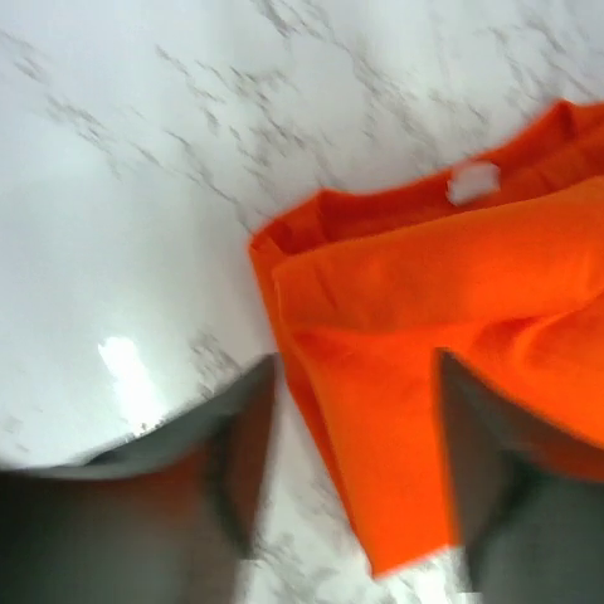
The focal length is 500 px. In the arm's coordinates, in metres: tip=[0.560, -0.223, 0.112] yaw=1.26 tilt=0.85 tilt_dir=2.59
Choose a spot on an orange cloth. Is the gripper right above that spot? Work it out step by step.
Orange cloth: pixel (574, 286)
Going straight down, the gripper lands at: (320, 339)
Gap right in the picture ≈ 0.097 m
Gap up in the picture ≈ 0.022 m
Picture right, in the arm's axes = (cos(yaw), sin(yaw)) = (cos(1.26), sin(1.26)) = (0.306, 0.952)
Picture up, in the arm's axes = (-sin(yaw), cos(yaw)) = (-0.952, 0.306)
Move = gap right × picture right + gap up × picture up = 0.097 × (0.306, 0.952) + 0.022 × (-0.952, 0.306) = (0.009, 0.099) m
Goal = tip + move = (0.560, -0.223) + (0.009, 0.099) = (0.569, -0.124) m
Distance to move = √(0.009² + 0.099²) = 0.099 m
Lined up (within 0.02 m)? 0.099 ≥ 0.02, so no
